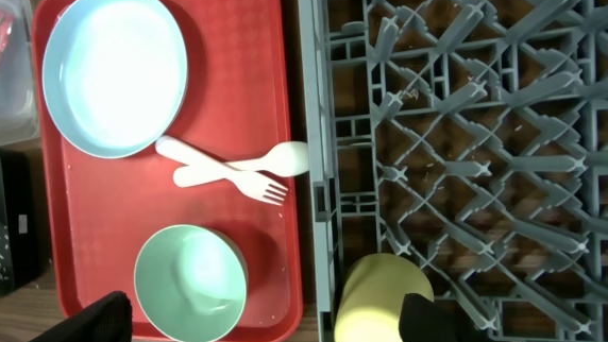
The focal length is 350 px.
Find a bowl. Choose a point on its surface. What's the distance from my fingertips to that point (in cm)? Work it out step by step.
Where the fingertips would meet: at (263, 309), depth ≈ 9.5 cm
Bowl: at (190, 267), depth ≈ 37.9 cm
Forward = object depth - fingertip depth = 37.9 - 9.5 = 28.4 cm
Right of the fingertips ≈ -8.1 cm
Down from the fingertips ≈ 5.8 cm
Distance = √(forward² + right² + down²) = √(28.4² + (-8.1)² + 5.8²) = 30.1 cm
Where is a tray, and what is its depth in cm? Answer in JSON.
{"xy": [117, 200], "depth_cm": 40.3}
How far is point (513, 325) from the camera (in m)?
0.304
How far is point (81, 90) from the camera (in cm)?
40.3
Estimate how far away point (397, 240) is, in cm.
30.5
